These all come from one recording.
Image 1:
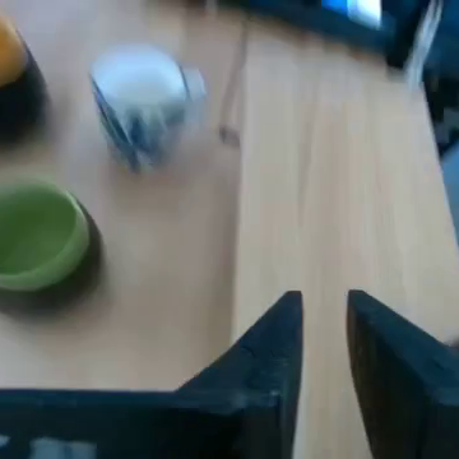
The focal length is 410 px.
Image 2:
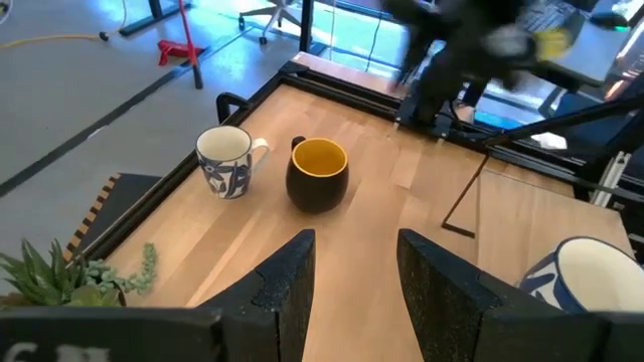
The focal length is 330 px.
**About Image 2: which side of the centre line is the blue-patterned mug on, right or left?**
right

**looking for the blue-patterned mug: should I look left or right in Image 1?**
left

